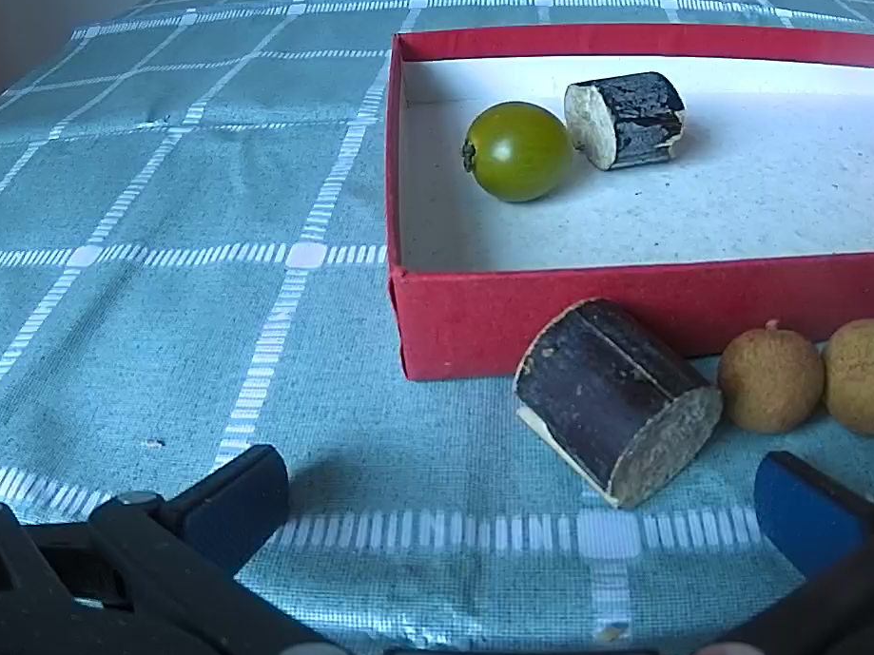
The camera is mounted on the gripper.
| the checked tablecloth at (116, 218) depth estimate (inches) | 10 |
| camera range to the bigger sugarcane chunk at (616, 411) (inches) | 5 |
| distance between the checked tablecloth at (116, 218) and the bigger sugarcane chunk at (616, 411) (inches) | 8 |
